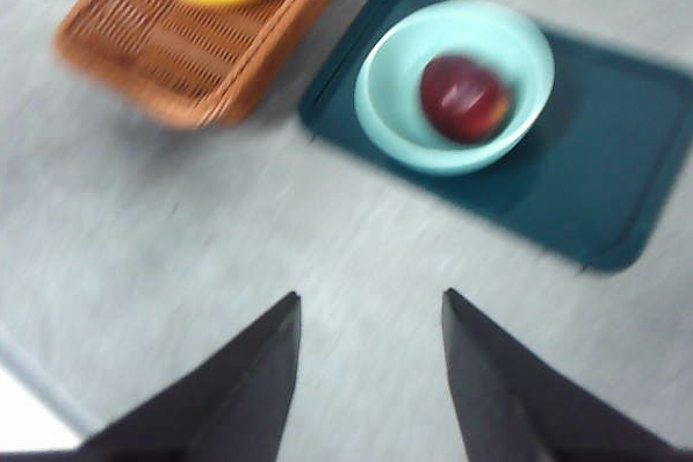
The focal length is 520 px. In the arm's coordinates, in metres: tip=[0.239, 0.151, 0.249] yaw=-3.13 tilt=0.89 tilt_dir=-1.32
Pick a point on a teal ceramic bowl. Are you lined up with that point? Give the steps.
Teal ceramic bowl: at (389, 85)
Going straight down, the gripper lands at: (467, 401)
Gap right in the picture ≈ -0.034 m
Gap up in the picture ≈ 0.204 m
Picture right, in the arm's axes = (cos(yaw), sin(yaw)) = (cos(-3.13), sin(-3.13)) = (-1.000, -0.012)
Picture up, in the arm's axes = (-sin(yaw), cos(yaw)) = (0.012, -1.000)
Move = gap right * picture right + gap up * picture up = -0.034 * (-1.000, -0.012) + 0.204 * (0.012, -1.000) = (0.036, -0.204) m
New position = tip + move = (0.239, 0.151) + (0.036, -0.204) = (0.275, -0.053) m
Length of the move = sqrt(0.036^2 + (-0.204)^2) = 0.207 m
Lined up (within 0.02 m)? 0.207 >= 0.02, so no
